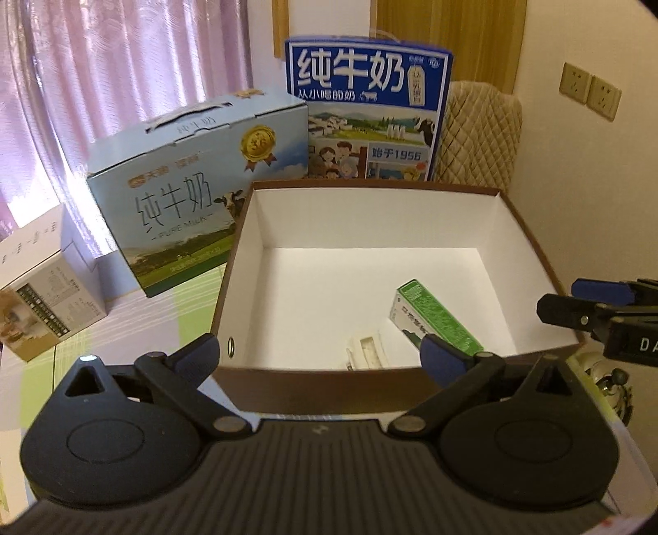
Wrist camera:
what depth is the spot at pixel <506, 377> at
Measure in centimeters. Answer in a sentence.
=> The depth of the spot at pixel <506, 377> is 8.0 cm.
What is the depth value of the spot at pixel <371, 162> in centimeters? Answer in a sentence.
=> From where the picture was taken, the spot at pixel <371, 162> is about 45.1 cm away.
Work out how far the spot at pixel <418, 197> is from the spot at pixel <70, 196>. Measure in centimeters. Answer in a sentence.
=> Between the spot at pixel <418, 197> and the spot at pixel <70, 196>, the distance is 130.6 cm.
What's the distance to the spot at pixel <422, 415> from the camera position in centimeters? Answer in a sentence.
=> The depth at the spot at pixel <422, 415> is 6.4 cm.
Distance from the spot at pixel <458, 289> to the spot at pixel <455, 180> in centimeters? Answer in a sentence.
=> The vector from the spot at pixel <455, 180> to the spot at pixel <458, 289> has a length of 32.9 cm.
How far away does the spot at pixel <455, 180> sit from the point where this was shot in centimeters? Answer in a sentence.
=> The distance between the lens and the spot at pixel <455, 180> is 62.0 cm.
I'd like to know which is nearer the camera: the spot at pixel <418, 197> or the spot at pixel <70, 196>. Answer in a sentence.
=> In the comparison between the spot at pixel <418, 197> and the spot at pixel <70, 196>, the closer to the camera is the spot at pixel <418, 197>.
